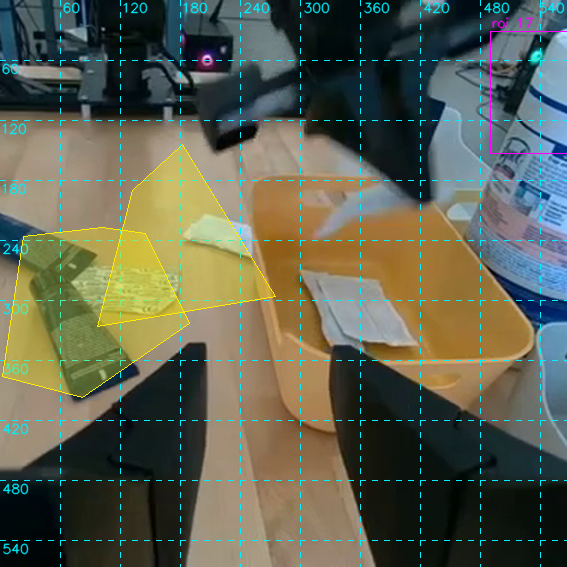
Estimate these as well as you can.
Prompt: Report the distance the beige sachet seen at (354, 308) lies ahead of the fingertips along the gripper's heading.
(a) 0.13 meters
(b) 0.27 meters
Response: b

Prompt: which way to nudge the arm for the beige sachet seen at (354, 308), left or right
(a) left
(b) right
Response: b

